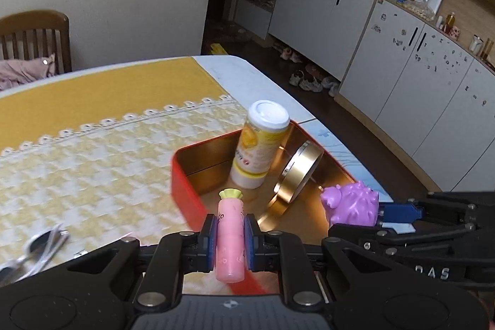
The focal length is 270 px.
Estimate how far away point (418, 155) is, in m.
1.585
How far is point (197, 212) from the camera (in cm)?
24.9
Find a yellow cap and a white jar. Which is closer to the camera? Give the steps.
Yellow cap: at (231, 192), depth ~ 16.6 cm
White jar: at (266, 123), depth ~ 26.5 cm
Depths: 16.6 < 26.5
Closer: yellow cap
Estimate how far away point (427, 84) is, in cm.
138.0
